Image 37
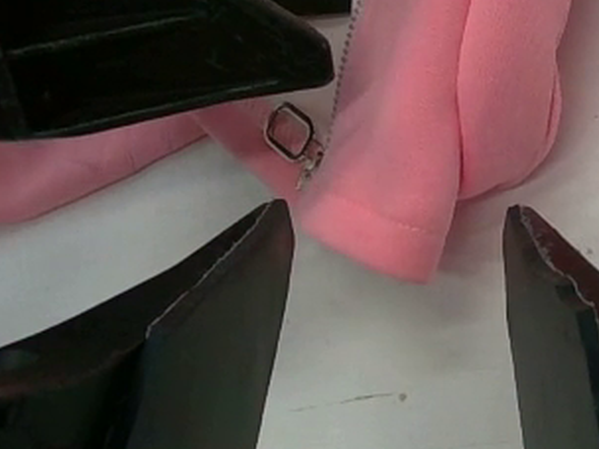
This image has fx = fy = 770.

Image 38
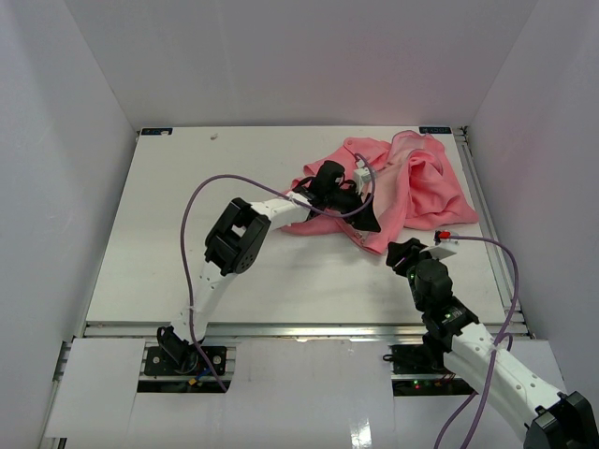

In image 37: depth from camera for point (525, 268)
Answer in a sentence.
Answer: Point (525, 268) is at a depth of 11.9 cm.
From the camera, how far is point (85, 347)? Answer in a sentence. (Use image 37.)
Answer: From the look of it, point (85, 347) is 8.6 cm from the camera.
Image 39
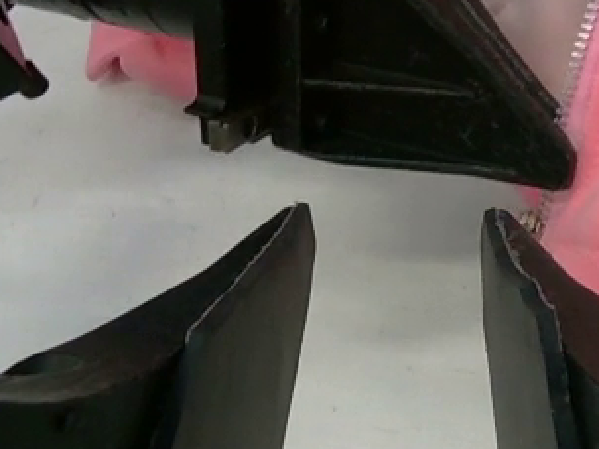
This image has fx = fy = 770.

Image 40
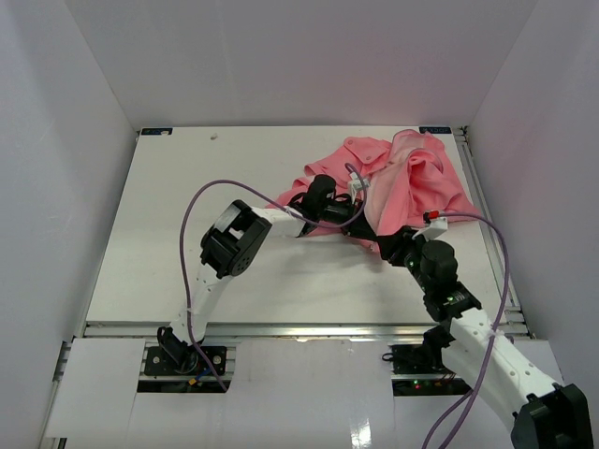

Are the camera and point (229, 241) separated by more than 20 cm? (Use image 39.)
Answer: Yes.
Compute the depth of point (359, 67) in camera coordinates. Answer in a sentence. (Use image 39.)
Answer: From the lens, point (359, 67) is about 21.7 cm away.
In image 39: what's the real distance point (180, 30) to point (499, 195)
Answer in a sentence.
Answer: The vector from point (180, 30) to point (499, 195) has a length of 12.8 cm.
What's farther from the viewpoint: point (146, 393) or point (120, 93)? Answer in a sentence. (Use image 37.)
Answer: As for point (146, 393) and point (120, 93), the farther away is point (120, 93).
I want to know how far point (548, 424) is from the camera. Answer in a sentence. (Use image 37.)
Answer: Point (548, 424) has a depth from the camera of 10.1 cm.
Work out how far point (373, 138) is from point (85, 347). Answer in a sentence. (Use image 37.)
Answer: The Euclidean distance from point (373, 138) to point (85, 347) measures 13.3 cm.
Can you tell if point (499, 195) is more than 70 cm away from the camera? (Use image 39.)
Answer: No.
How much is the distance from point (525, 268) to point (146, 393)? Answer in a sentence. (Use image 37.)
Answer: The direct distance between point (525, 268) and point (146, 393) works out to 6.4 cm.
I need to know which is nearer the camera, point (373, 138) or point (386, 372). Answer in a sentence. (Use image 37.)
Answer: For point (373, 138) versus point (386, 372), closer to the camera is point (373, 138).
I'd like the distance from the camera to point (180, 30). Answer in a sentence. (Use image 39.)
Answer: In camera coordinates, point (180, 30) has a depth of 23.1 cm.
